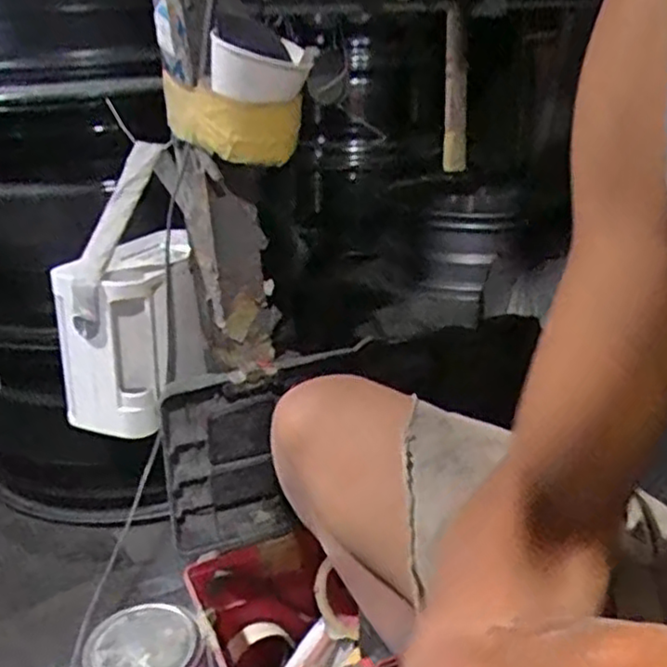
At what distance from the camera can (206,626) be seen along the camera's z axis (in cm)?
63.0

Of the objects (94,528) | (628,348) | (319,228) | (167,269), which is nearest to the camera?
(628,348)

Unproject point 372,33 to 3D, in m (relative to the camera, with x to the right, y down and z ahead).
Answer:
(0.084, -0.641, 1.502)

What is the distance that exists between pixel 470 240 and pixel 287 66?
85.6 cm

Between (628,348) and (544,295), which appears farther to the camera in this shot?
(544,295)

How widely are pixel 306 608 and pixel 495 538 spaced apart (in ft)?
1.54

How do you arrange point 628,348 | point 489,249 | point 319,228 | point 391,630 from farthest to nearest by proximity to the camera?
1. point 319,228
2. point 489,249
3. point 391,630
4. point 628,348

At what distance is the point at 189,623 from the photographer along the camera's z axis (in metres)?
0.66

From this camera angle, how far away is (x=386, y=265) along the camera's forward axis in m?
1.60

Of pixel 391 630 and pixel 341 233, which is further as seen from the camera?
pixel 341 233

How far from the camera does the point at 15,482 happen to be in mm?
1002

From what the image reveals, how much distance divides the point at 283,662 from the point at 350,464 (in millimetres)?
349

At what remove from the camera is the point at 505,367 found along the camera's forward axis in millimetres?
753

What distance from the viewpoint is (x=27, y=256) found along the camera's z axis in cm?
82.5

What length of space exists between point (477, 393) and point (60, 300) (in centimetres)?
42.4

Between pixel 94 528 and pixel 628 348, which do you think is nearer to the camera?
pixel 628 348

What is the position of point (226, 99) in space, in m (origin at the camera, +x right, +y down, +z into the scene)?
(-0.085, -0.185, 0.557)

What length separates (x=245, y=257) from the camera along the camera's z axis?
667 mm

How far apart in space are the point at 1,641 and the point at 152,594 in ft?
0.58

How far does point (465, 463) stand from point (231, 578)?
34.8 centimetres

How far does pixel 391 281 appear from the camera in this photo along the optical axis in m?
1.63

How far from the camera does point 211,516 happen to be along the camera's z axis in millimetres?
726

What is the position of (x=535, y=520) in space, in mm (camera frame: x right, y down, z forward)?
(101, 93, 349)
